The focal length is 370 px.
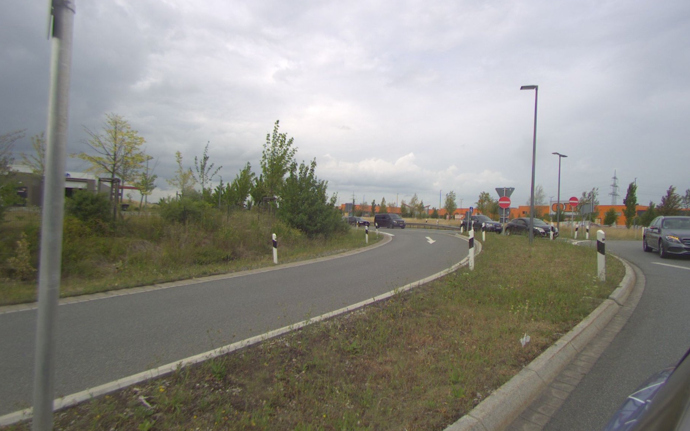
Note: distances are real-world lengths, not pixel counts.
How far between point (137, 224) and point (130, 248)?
8.38ft

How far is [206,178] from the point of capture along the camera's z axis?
3165cm

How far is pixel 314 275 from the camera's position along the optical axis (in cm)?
957

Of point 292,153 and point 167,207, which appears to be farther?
point 292,153

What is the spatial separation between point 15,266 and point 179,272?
3.85 meters

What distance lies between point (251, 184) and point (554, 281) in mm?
36144

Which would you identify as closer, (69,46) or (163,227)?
(69,46)

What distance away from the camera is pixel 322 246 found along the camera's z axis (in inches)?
729

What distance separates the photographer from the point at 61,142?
168 centimetres

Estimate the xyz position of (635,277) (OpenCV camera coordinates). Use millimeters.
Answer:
(6473, 1336, 8253)

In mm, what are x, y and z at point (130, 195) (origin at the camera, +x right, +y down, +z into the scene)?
(-9876, -908, 16988)

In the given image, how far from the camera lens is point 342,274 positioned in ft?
31.1

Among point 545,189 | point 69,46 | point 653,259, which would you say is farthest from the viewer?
point 545,189

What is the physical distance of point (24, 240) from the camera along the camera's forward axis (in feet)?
30.6

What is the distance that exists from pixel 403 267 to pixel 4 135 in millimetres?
20280

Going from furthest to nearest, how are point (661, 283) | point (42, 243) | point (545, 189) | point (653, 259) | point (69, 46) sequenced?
1. point (545, 189)
2. point (653, 259)
3. point (42, 243)
4. point (661, 283)
5. point (69, 46)

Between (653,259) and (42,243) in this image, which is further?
(653,259)

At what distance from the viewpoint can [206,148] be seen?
1255 inches

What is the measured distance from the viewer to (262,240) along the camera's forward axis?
56.7 ft

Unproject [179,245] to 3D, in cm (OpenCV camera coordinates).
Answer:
(-640, 114, 1427)

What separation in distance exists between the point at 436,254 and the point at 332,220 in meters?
11.6

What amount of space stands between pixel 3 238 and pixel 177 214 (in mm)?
6575

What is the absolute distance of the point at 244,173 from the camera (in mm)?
36523
